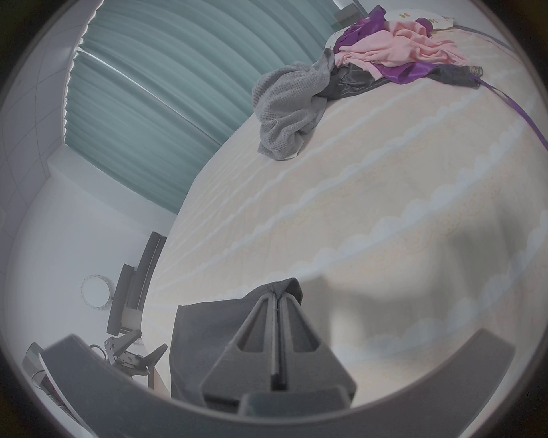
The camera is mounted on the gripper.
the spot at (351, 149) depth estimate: 6.1 inches
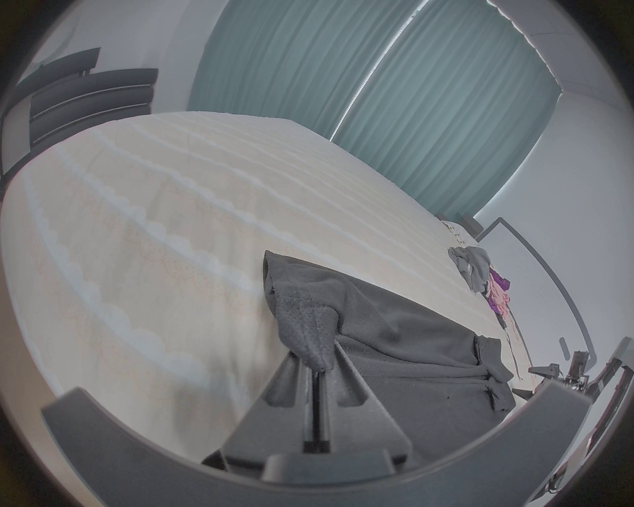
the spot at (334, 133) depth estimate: 51.3 inches
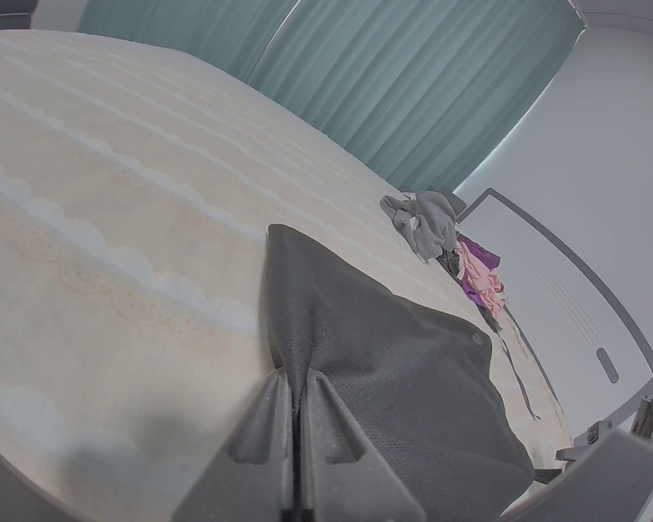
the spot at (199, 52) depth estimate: 39.8 inches
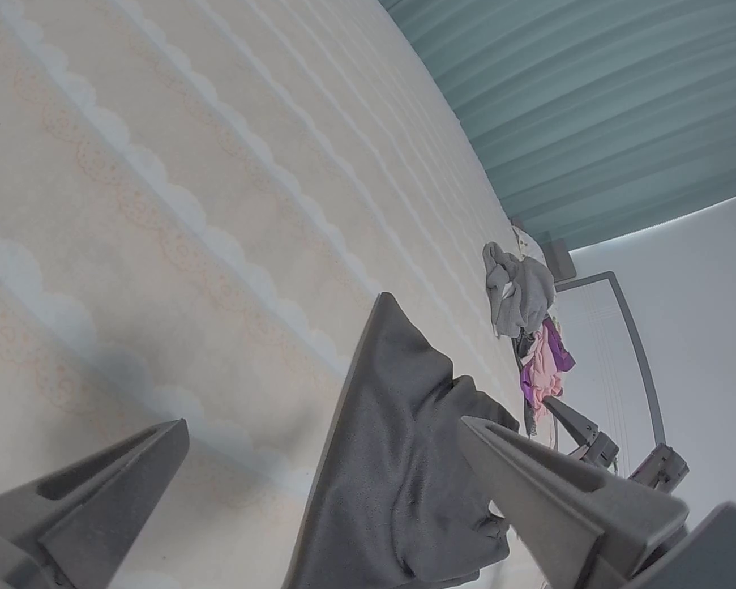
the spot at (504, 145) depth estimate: 55.3 inches
